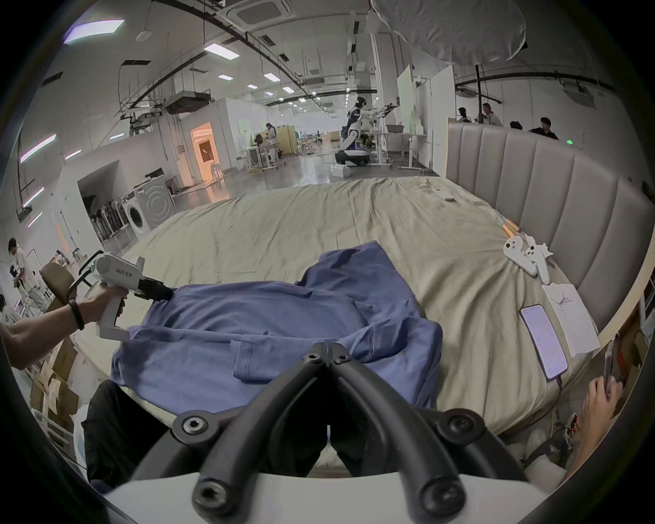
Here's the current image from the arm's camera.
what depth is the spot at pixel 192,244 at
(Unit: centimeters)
63.5
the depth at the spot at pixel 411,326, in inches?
9.7
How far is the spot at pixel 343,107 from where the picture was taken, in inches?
218.9
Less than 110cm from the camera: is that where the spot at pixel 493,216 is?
yes
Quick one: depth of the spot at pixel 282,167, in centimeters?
491.4
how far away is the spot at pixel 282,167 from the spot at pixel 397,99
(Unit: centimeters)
387.2
